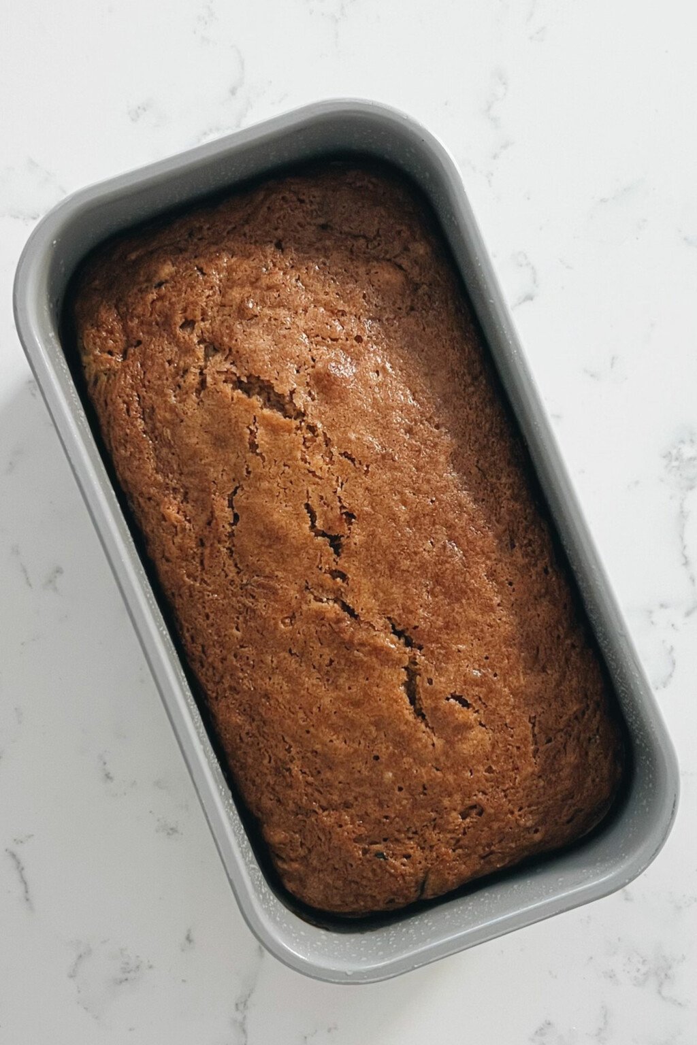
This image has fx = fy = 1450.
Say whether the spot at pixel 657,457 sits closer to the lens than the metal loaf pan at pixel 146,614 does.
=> No
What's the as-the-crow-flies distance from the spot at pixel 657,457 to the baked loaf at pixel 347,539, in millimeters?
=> I'd say 123 millimeters.
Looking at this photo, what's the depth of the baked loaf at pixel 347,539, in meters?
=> The baked loaf at pixel 347,539 sits about 0.421 meters away.
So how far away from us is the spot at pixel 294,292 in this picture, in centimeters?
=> Estimated at 42.7 centimeters.
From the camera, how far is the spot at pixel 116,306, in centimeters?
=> It's roughly 42.9 centimeters from the lens.
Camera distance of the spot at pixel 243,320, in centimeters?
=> Maybe 42.3 centimeters.
